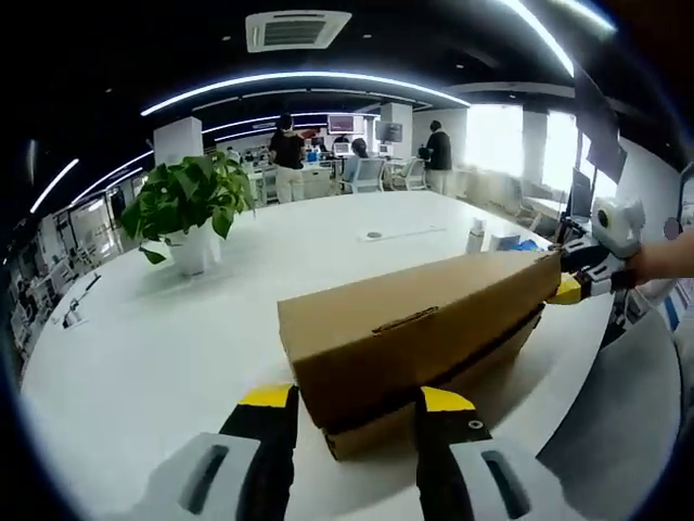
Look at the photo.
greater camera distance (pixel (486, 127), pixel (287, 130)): Pixel (486, 127).
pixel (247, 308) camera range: 0.4 meters.
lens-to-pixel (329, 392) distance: 0.1 meters.
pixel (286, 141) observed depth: 2.2 meters.
